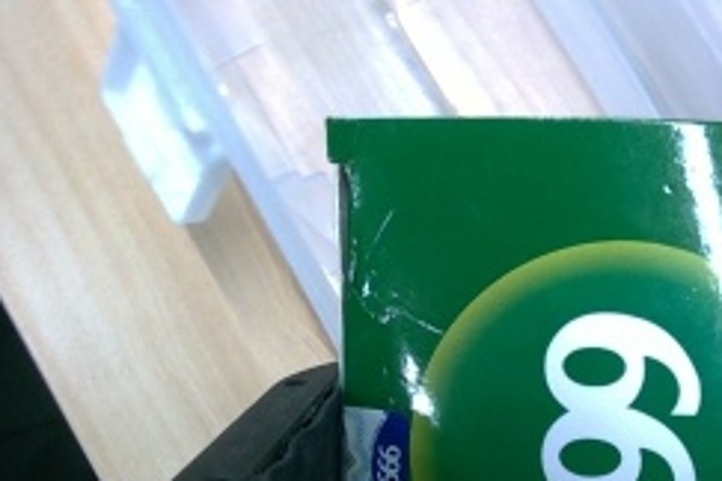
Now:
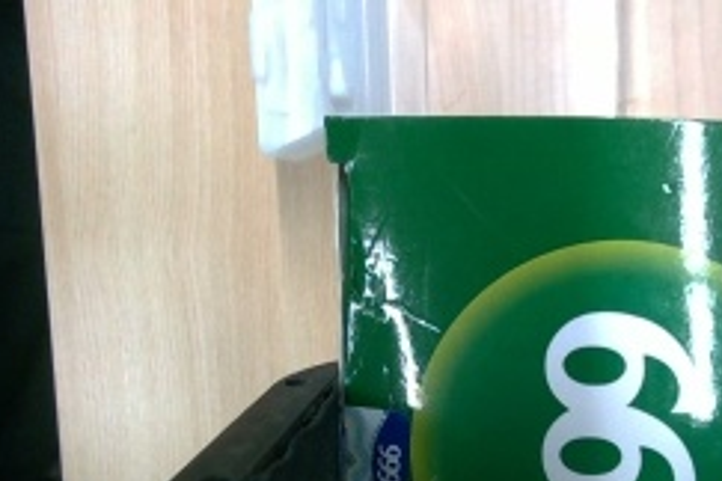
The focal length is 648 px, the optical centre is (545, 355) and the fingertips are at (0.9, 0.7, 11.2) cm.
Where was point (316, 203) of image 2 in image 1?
[246, 257]
